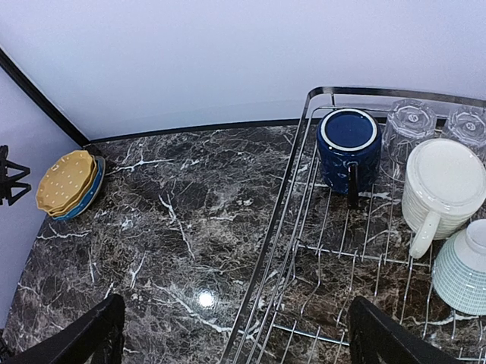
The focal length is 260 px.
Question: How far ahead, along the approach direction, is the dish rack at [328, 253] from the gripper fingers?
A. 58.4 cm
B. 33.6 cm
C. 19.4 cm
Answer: C

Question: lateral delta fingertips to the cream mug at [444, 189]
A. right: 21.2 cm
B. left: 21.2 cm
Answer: A

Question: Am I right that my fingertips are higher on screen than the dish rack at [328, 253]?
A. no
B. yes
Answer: A

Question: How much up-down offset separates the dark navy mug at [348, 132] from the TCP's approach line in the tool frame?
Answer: up: 1.7 cm

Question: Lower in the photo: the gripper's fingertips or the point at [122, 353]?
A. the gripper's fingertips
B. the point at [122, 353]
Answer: B

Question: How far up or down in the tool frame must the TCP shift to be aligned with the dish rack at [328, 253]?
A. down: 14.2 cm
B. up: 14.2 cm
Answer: A

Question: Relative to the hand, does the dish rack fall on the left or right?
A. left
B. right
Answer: B

